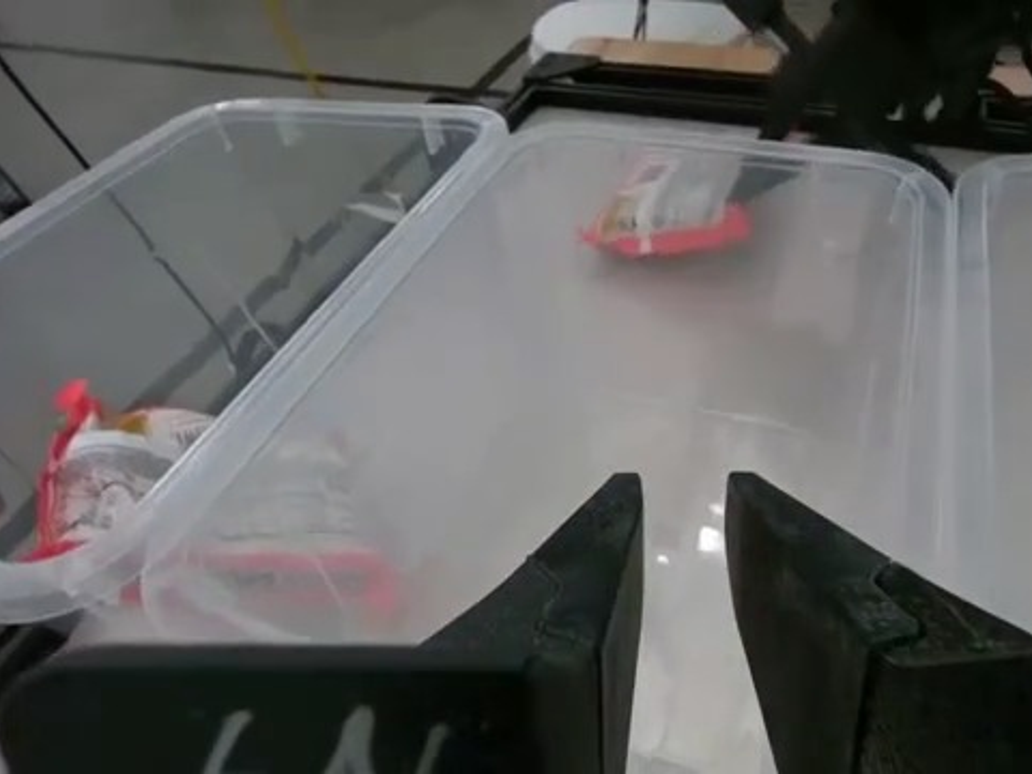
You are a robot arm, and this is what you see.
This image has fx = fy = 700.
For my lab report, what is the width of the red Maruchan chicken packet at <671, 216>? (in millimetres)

Just about 63 millimetres.

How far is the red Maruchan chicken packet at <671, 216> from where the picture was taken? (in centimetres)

The red Maruchan chicken packet at <671, 216> sits about 32.2 centimetres away.

